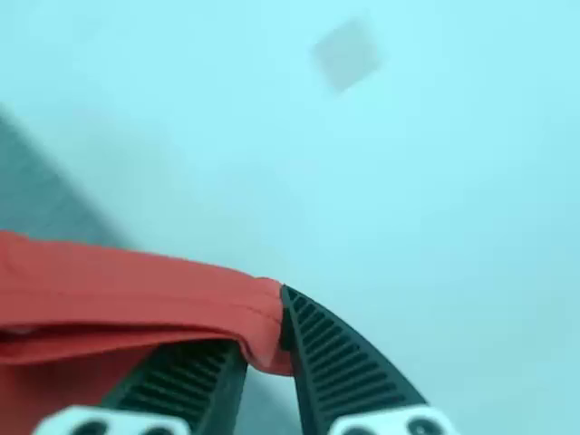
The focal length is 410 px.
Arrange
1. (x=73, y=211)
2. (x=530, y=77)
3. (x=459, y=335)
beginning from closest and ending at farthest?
(x=530, y=77) → (x=73, y=211) → (x=459, y=335)

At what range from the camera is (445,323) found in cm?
57.9

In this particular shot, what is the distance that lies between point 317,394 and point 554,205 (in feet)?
1.695

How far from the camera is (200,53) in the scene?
1.526 feet

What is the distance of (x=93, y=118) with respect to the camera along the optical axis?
50.1 centimetres

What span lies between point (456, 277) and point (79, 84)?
52.9 cm

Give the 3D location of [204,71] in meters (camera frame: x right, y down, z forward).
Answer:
(-0.109, -0.170, 0.472)

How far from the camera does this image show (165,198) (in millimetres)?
540

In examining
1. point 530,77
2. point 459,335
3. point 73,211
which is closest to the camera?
point 530,77

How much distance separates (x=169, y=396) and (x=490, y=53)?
469 mm

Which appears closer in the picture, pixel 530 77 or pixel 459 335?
pixel 530 77

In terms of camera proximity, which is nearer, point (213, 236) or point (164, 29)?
point (164, 29)

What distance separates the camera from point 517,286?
0.548 meters

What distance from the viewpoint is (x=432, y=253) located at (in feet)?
1.750

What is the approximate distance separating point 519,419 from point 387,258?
37.3 centimetres

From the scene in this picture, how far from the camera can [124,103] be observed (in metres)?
0.493

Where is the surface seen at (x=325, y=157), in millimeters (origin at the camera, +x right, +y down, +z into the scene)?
(32, -73, 490)

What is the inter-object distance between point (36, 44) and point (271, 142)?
287mm

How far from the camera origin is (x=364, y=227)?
0.524 m

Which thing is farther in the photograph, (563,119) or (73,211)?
(73,211)

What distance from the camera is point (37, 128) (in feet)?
1.655

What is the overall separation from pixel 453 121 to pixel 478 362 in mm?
365

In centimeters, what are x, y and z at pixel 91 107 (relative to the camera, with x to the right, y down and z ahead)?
(-25.1, -13.4, 49.5)
